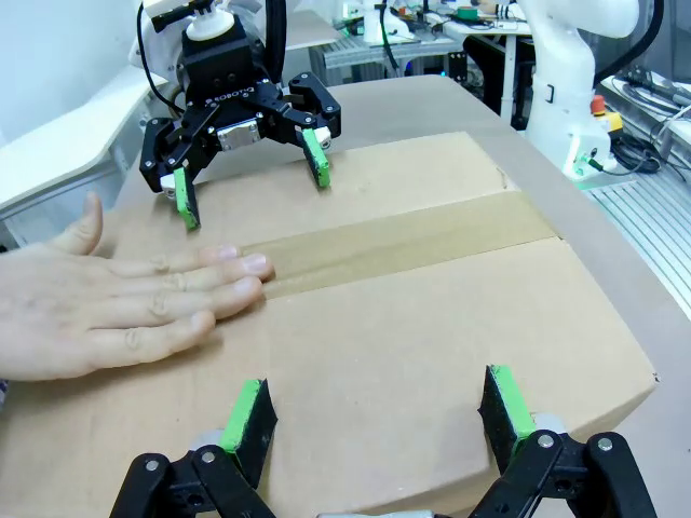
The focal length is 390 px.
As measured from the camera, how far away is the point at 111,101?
3.154 feet

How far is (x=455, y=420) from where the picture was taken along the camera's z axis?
0.439ft

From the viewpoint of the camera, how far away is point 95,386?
158mm

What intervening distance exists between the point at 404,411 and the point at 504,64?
73.93 inches

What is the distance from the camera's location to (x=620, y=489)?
0.211ft

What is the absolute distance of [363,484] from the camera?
0.121 metres

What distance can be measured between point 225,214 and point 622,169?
763 mm

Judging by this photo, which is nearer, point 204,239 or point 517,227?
point 517,227

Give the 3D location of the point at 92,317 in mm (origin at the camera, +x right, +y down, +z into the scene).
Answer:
(-125, 26, 165)

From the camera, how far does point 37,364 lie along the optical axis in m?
0.139

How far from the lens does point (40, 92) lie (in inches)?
50.88

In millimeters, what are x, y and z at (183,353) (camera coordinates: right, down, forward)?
(-79, 43, 175)

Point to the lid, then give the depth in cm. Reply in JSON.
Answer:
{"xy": [432, 292], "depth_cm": 17.6}

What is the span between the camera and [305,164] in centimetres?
28.5

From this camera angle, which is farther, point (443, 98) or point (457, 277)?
point (443, 98)

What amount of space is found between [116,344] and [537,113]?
703mm

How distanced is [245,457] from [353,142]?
1.560 feet

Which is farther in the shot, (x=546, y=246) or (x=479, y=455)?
(x=546, y=246)
